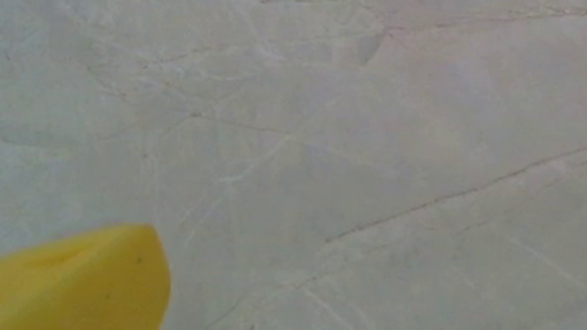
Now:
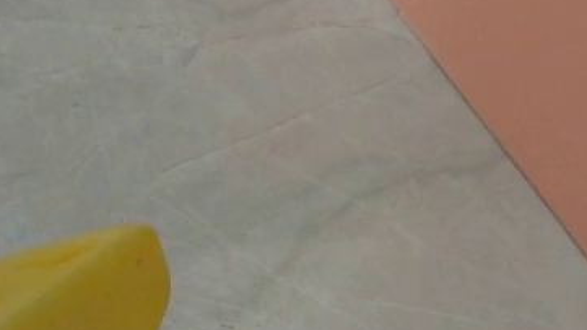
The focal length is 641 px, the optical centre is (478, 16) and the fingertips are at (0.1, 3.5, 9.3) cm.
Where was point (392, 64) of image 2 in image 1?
out of view
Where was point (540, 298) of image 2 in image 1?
out of view
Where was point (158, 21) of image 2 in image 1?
out of view
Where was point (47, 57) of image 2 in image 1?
[162, 37]
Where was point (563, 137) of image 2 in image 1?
out of view
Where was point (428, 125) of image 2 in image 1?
out of view
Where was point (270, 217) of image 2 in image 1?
out of view
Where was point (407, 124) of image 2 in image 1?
out of view
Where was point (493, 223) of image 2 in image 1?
out of view
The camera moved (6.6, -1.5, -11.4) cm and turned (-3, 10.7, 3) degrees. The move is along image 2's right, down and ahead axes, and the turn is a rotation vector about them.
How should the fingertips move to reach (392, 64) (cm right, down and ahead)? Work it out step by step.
In image 1: out of view, so can't triangulate
Depth by eye ≈ 29.8 cm
Right of the camera = (x - centre x) · depth / focal length = (392 - 478) · 29.8 / 641 = -4.0 cm
Down from the camera = (y - centre y) · depth / focal length = (64 - 16) · 29.8 / 641 = 2.2 cm
From the fingertips = (right, down, depth) - fingertips = (-4.0, 2.2, 29.8) - (0.1, 3.5, 9.3) = (-4.1, -1.3, 20.5) cm
If I closed now, would that point be between the fingertips? no
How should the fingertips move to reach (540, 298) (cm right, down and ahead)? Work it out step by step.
In image 1: out of view, so can't triangulate
Depth by eye ≈ 25.2 cm
Right of the camera = (x - centre x) · depth / focal length = (540 - 478) · 25.2 / 641 = 2.4 cm
Down from the camera = (y - centre y) · depth / focal length = (298 - 16) · 25.2 / 641 = 11.1 cm
From the fingertips = (right, down, depth) - fingertips = (2.4, 11.1, 25.2) - (0.1, 3.5, 9.3) = (2.3, 7.6, 15.9) cm
If I closed now, would that point be between the fingertips? no
